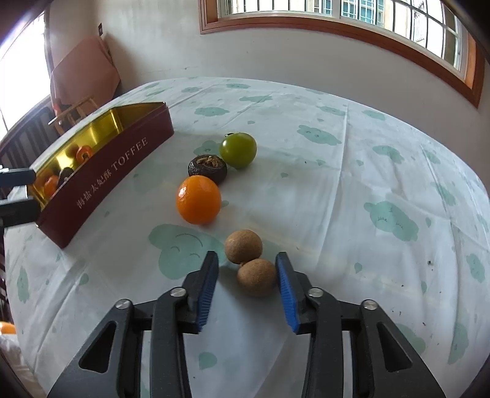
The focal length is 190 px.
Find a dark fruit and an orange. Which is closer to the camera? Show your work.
Dark fruit: pixel (207, 168), depth ≈ 16.2 cm
Orange: pixel (198, 200), depth ≈ 12.8 cm
Comparison: 12.8 < 16.2
Answer: orange
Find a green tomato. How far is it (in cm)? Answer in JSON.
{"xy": [238, 150], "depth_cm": 17.0}
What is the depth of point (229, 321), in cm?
10.0
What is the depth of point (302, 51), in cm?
60.4
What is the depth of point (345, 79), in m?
0.591
